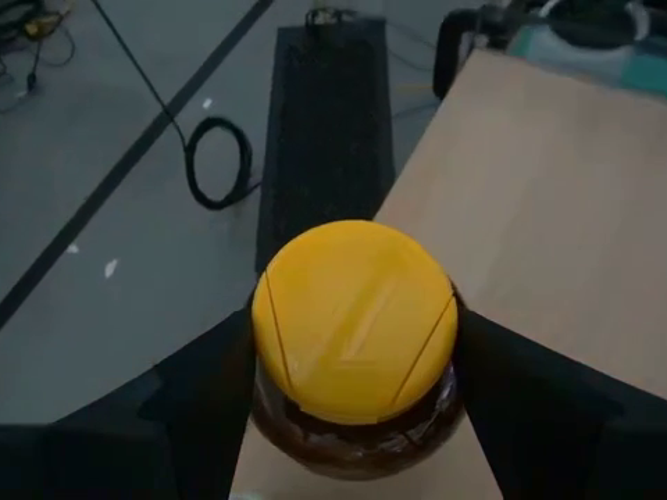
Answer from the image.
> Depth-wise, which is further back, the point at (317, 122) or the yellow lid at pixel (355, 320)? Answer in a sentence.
Of the point at (317, 122) and the yellow lid at pixel (355, 320), the one farther from the camera is the point at (317, 122).
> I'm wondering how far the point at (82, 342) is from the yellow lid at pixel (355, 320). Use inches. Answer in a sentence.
The yellow lid at pixel (355, 320) and the point at (82, 342) are 59 in apart.
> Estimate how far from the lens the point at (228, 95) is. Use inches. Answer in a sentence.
Looking through the camera, the point at (228, 95) is about 67 in away.
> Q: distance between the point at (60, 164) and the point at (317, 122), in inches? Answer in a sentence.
In the real scene, the point at (60, 164) and the point at (317, 122) are separated by 50 in, point to point.
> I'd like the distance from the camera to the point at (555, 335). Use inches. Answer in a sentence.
The z-distance from the camera to the point at (555, 335) is 10 in.
